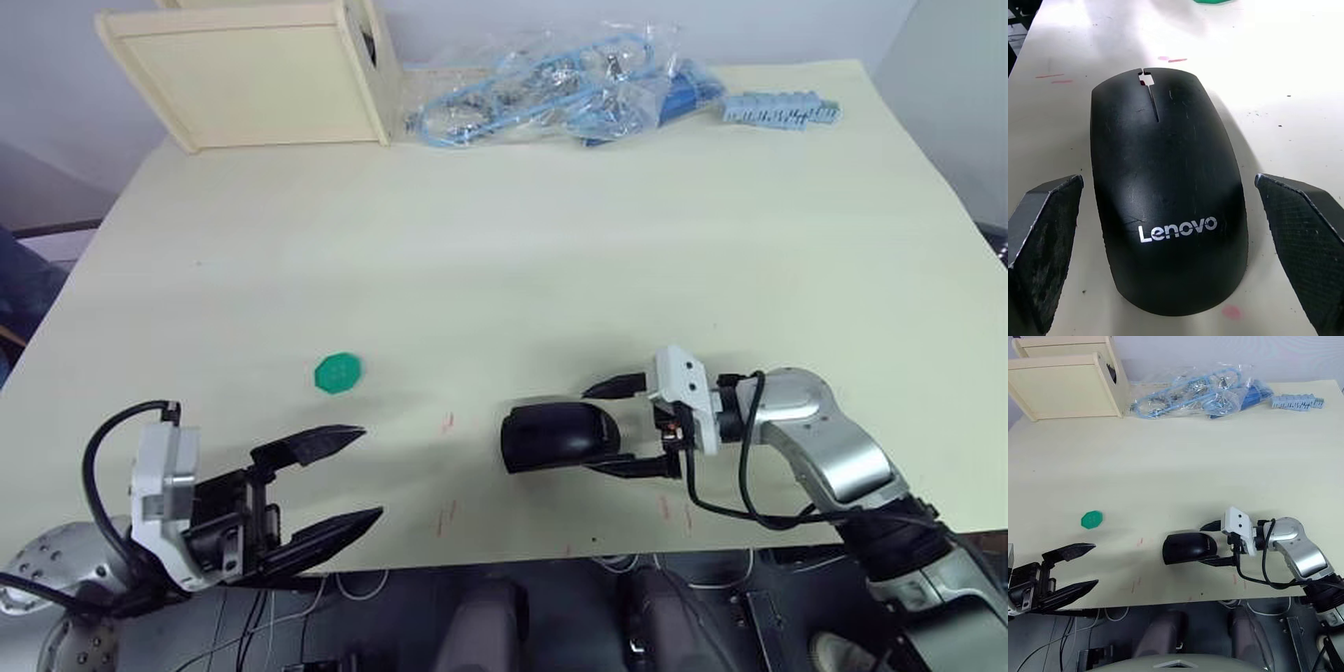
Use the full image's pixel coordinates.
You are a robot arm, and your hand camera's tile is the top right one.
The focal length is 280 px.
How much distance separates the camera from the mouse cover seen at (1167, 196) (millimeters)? 94
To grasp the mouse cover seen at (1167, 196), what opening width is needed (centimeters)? 5.8
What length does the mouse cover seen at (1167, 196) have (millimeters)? 108
